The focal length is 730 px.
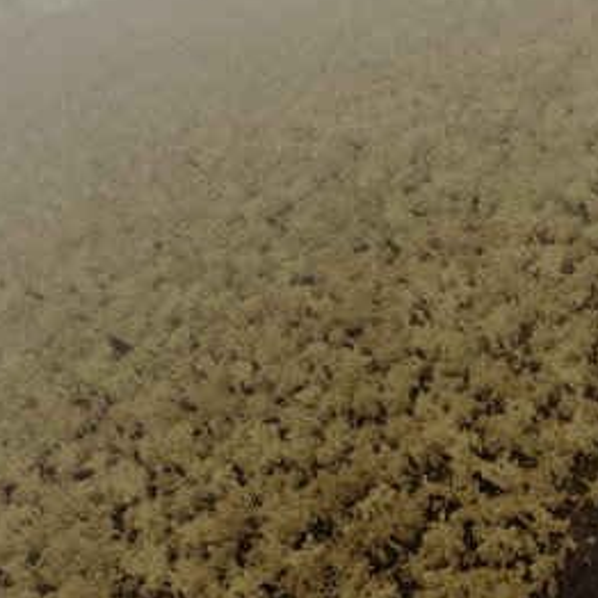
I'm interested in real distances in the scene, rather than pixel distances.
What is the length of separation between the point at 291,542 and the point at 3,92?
28.7 m

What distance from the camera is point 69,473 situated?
13.8 metres

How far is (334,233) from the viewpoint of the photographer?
51.2ft

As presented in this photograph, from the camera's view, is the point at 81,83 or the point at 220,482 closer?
the point at 220,482

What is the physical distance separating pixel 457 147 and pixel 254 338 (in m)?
5.98

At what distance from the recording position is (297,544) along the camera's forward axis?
1088 centimetres

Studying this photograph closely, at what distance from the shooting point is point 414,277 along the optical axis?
13470 millimetres

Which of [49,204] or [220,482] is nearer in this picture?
[220,482]

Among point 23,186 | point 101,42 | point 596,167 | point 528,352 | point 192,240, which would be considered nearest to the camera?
point 528,352

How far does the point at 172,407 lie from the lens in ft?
45.2

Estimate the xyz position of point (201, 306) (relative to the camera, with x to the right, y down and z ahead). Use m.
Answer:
(-1.76, 0.06, 14.88)

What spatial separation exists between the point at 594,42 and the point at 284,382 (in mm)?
11182

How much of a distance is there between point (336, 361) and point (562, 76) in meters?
9.22

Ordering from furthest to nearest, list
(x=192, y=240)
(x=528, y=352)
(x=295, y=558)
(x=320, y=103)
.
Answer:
(x=320, y=103) > (x=192, y=240) > (x=528, y=352) > (x=295, y=558)

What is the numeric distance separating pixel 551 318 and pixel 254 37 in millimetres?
18303

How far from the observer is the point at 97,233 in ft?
65.1

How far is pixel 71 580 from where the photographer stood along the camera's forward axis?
38.1 ft

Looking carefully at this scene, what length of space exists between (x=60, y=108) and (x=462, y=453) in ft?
73.0

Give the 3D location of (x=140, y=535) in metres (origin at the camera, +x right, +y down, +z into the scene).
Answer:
(-2.20, 3.38, 11.95)

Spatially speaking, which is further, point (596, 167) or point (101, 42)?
point (101, 42)

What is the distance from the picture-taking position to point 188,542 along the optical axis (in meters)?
11.4

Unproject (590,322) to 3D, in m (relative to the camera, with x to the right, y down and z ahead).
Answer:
(4.66, 0.38, 11.19)
